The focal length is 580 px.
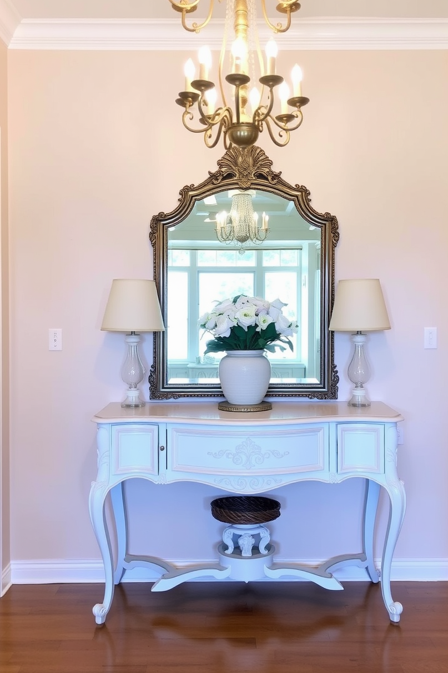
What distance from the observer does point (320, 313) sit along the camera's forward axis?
9.40 feet

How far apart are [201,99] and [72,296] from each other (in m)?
1.42

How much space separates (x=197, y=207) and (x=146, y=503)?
1.49 metres

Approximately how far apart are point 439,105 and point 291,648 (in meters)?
2.57

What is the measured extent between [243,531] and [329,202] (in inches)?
63.7

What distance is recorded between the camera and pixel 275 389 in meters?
2.87

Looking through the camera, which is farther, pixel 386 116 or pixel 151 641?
pixel 386 116

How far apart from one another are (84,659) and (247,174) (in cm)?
221

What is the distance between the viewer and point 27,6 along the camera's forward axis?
2.70m

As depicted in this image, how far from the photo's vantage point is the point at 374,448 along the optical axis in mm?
2468

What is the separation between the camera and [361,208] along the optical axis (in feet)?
9.41

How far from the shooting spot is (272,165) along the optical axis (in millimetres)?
2864

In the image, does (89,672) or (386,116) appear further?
(386,116)

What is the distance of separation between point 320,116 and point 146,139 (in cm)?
87

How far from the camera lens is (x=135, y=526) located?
2929 mm

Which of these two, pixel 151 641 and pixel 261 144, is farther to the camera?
pixel 261 144

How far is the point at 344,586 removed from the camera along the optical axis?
2.85 metres

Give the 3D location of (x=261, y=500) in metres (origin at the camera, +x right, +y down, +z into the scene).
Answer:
(0.18, 0.77, 2.75)

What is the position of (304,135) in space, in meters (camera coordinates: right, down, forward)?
(0.40, -0.99, 2.87)

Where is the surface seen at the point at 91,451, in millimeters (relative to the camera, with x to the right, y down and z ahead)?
(-657, 572, 2926)

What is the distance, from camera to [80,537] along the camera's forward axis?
2.93 m
